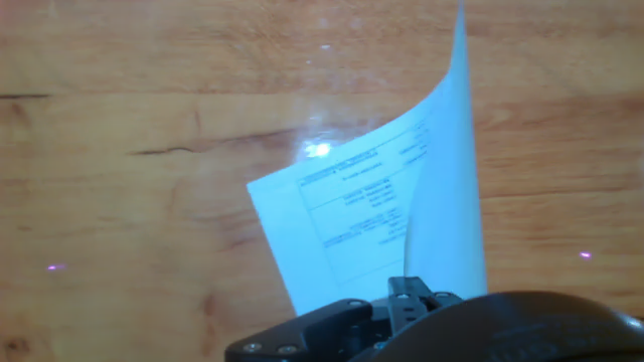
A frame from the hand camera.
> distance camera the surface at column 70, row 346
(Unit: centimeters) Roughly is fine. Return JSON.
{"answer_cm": 40}
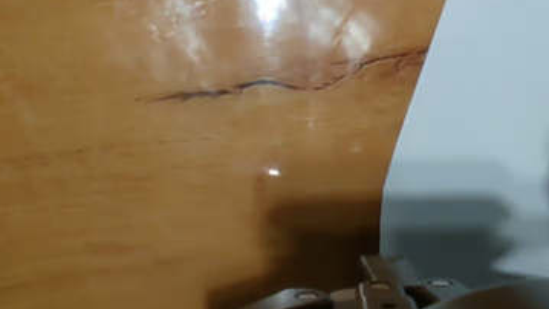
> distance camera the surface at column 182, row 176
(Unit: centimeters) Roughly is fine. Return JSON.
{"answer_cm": 28}
